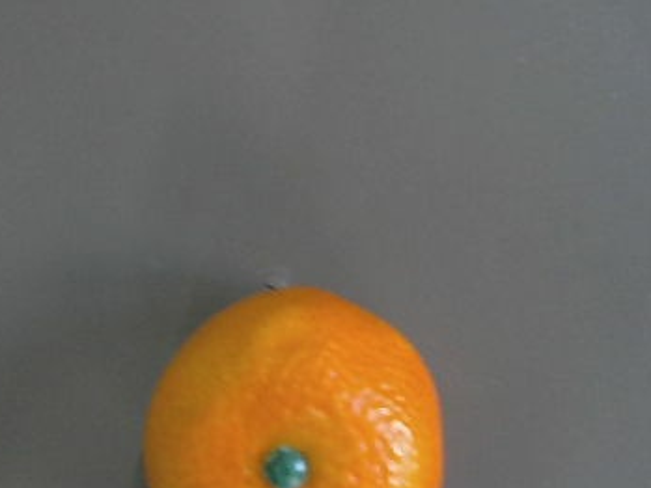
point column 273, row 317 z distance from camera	0.196 m
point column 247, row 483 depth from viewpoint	0.186 m
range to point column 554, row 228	0.233 m
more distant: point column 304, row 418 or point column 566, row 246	point column 566, row 246
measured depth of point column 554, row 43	0.232 m
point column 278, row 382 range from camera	0.187 m
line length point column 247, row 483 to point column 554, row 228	0.108 m
